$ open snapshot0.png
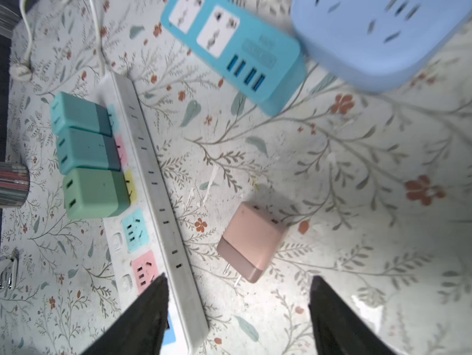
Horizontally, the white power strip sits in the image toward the left.
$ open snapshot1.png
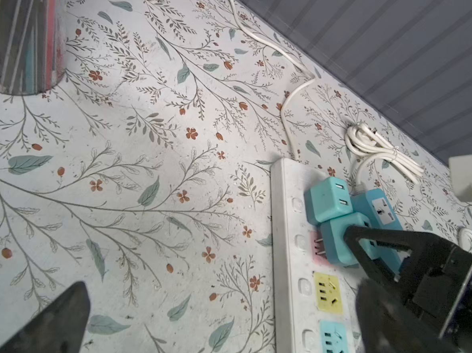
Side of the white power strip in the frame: right.
